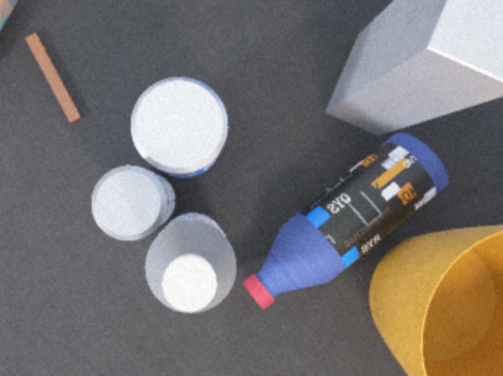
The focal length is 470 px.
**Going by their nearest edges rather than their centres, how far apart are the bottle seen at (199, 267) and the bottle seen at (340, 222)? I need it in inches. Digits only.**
1.0

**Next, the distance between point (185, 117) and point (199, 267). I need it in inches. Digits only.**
5.2

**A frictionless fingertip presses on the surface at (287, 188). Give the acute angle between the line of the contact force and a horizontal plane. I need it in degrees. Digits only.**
90

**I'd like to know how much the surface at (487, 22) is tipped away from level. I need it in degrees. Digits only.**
0

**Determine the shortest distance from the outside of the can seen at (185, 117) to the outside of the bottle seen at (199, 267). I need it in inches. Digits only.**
1.4

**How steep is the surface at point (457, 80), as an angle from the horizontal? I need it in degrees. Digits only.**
90

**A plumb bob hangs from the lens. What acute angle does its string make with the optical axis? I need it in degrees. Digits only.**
7

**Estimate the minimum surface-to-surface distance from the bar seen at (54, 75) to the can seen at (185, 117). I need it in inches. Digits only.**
2.6

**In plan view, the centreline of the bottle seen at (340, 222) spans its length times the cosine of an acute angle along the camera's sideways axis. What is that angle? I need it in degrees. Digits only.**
39

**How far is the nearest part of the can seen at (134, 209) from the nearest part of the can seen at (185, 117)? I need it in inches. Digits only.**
0.2

